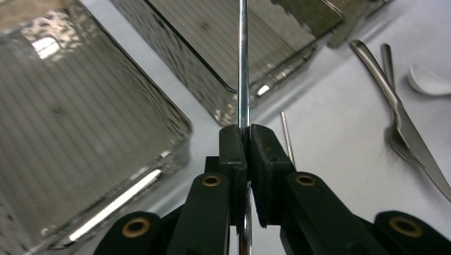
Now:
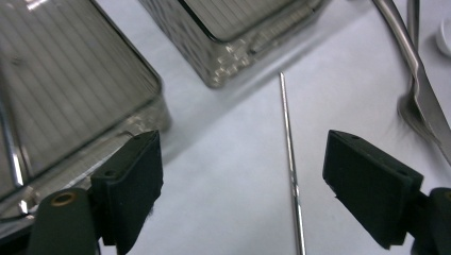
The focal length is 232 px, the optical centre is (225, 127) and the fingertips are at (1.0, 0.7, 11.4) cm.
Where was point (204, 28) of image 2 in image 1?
[222, 81]
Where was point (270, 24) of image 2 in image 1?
[272, 75]
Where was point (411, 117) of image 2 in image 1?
[397, 146]
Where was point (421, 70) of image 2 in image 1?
[400, 105]
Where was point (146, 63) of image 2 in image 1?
[179, 111]
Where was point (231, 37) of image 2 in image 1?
[243, 88]
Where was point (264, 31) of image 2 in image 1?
[268, 80]
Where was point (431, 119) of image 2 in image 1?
[414, 147]
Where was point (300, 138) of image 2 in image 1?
[302, 168]
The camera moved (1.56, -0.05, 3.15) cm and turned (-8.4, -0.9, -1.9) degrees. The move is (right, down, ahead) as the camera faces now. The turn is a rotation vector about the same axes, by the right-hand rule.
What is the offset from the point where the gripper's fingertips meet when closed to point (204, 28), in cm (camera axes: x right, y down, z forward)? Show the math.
In image 1: (222, 81)
Lens distortion: small
Corrected for the turn = (222, 81) rotated by (8.4, 0.9, 1.9) degrees = (228, 44)
Shift in x = 228 - 204 = 24 px
Pixels from centre = 228 - 225 = 3 px
Depth = (focal length * move right - pixels from centre * move ahead) / shift = (232 * 1.56 - 3 * 3.15) / 24 = (361.92 - 9.45) / 24 = 352.47 / 24 = 14.7 cm
Right of the camera = (x - centre x) * depth / focal length = (204 - 225) * 14.7 / 232 = -1.3 cm
Down from the camera = (y - centre y) * depth / focal length = (28 - 127) * 14.7 / 232 = -6.3 cm
Offset = (right, down, depth) - fingertips = (-1.3, -6.3, 14.7) - (1.0, 0.7, 11.4) = (-2.3, -7.0, 3.3) cm
Would the fingertips close on that exact spot? no
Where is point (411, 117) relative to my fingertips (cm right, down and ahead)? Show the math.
In image 1: (397, 146)
Lens distortion: small
Corrected for the turn = (397, 146) rotated by (8.4, 0.9, 1.9) degrees = (402, 118)
Shift in x = 402 - 411 = -9 px, too small to triangulate
Estimated depth: about 23.0 cm
Right of the camera: about 18.6 cm
Down from the camera: about -1.0 cm
Offset = (right, down, depth) - fingertips = (18.6, -1.0, 23.0) - (1.0, 0.7, 11.4) = (17.6, -1.7, 11.6) cm
Would the fingertips close on that exact spot? no
